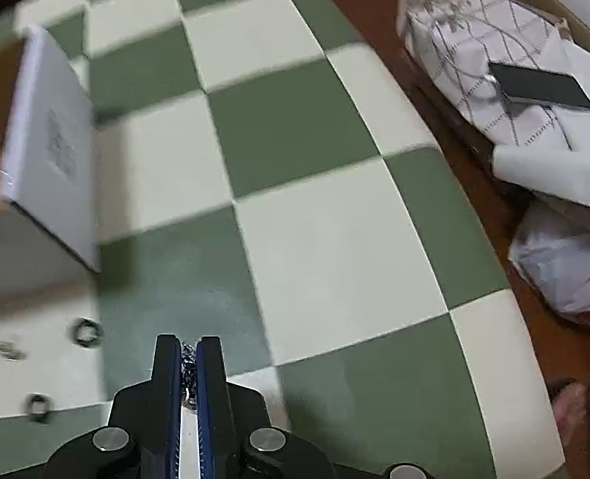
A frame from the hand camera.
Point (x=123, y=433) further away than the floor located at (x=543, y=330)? No
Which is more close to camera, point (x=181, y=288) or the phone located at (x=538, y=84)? Point (x=181, y=288)
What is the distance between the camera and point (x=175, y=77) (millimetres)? 257 mm
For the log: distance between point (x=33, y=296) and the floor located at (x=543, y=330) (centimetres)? 64.0 cm
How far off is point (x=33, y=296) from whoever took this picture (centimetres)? 20.0 cm
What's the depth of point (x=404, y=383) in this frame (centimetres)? 16.9 cm
